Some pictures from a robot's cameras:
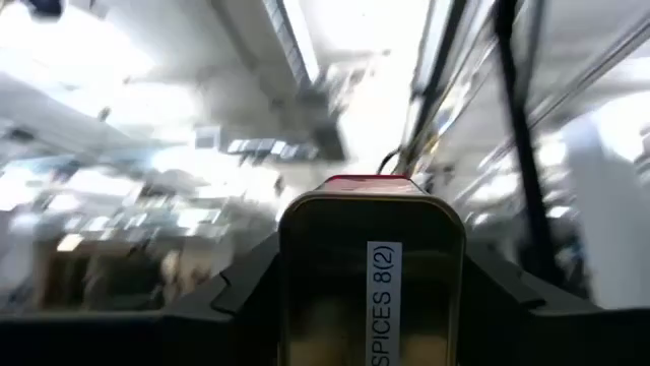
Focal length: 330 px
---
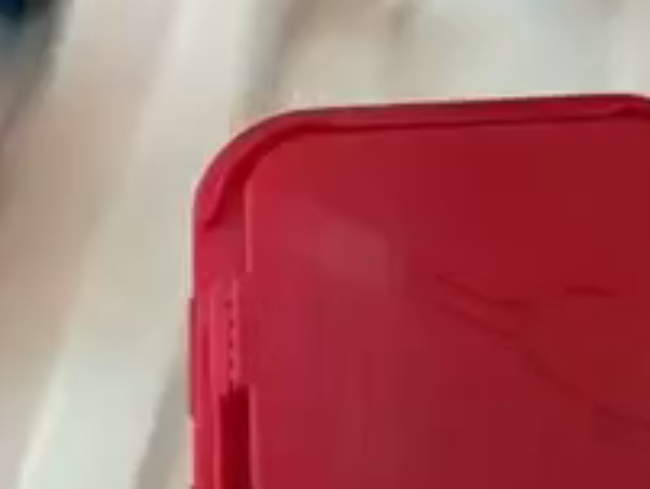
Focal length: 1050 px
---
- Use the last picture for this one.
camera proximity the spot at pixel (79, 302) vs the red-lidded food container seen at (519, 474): the red-lidded food container seen at (519, 474)
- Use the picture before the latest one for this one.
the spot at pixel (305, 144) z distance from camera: 4.35 m
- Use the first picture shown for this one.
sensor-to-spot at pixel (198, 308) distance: 0.06 m
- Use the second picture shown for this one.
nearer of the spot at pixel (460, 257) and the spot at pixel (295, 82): the spot at pixel (460, 257)
